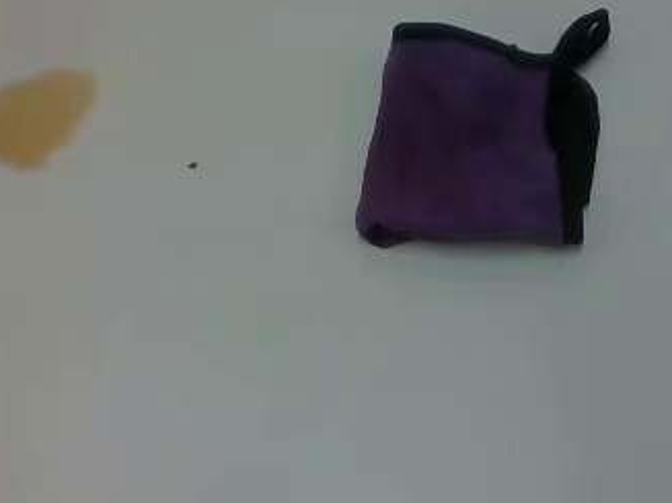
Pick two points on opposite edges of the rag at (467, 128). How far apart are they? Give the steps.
True size: about 10.5 cm
Endpoints: (375, 128), (599, 128)
Apparent size = 599 - 375 = 224 px
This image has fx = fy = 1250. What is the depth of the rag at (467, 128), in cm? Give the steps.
Depth = focal length * true size / apparent size = 1250 * 10.5 / 224 = 58.6 cm
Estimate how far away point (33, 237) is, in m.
0.571
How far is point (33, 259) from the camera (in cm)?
56.5
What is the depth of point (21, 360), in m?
0.538
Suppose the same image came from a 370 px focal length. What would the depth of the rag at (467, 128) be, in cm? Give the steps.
Depth = focal length * true size / apparent size = 370 * 10.5 / 224 = 17.3 cm
